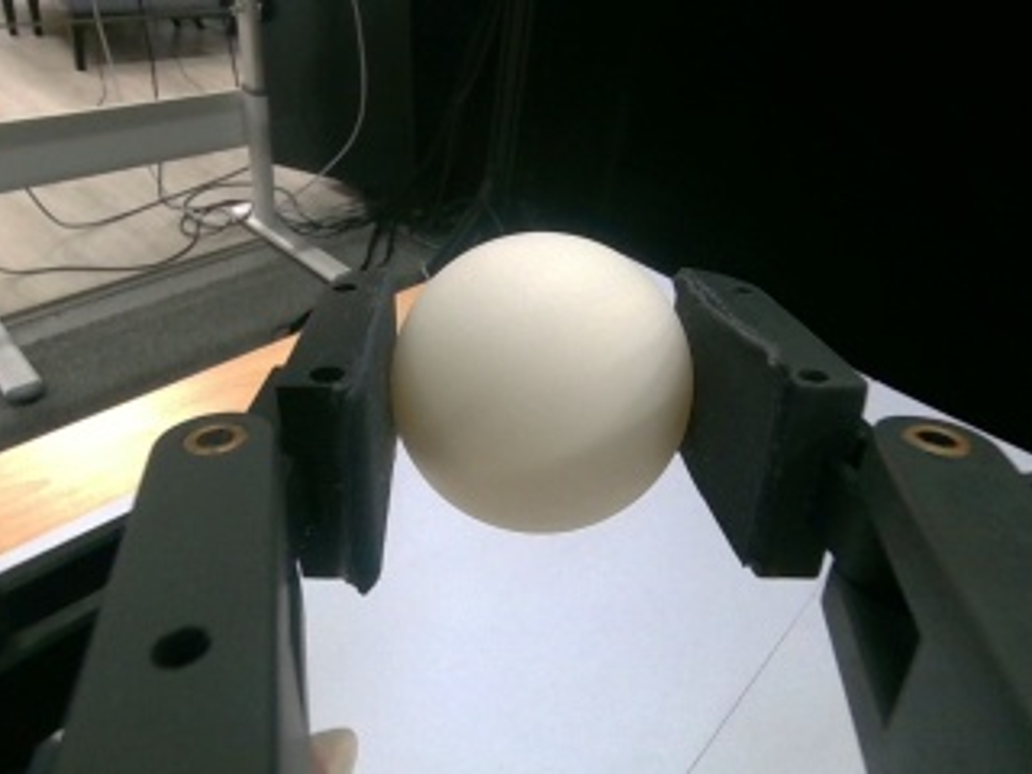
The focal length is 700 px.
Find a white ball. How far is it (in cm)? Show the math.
Location: (540, 372)
Opposite edges: (395, 382), (691, 382)
Size in pixels = 691 - 395 = 296 px
Real size ~ 4.4 cm
Distance from the camera = focal length * real size / size in pixels = 700 * 4.4 / 296 = 10.4 cm
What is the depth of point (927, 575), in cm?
6.2
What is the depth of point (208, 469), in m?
0.071
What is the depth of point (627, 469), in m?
0.100
